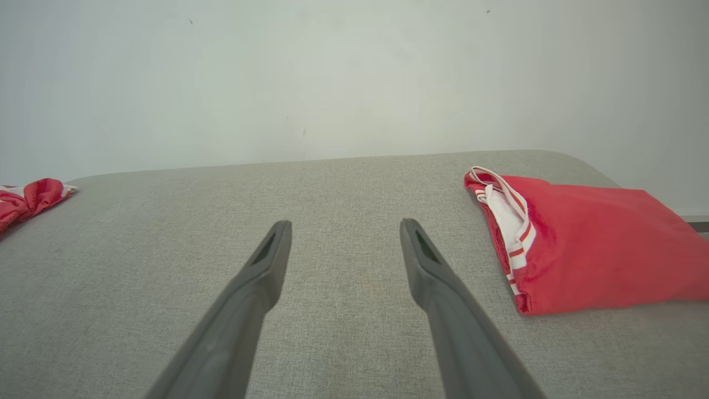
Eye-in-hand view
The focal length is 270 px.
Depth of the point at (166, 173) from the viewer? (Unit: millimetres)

It's about 502 mm away.

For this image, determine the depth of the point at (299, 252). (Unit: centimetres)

Depth: 28.0 cm.

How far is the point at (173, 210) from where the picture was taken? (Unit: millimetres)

Somewhere near 369 mm.

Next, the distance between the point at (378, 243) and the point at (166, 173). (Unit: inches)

It comes to 17.8 in.

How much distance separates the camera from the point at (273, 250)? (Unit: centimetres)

Around 9.4 cm.

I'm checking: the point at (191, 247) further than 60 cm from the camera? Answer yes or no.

no

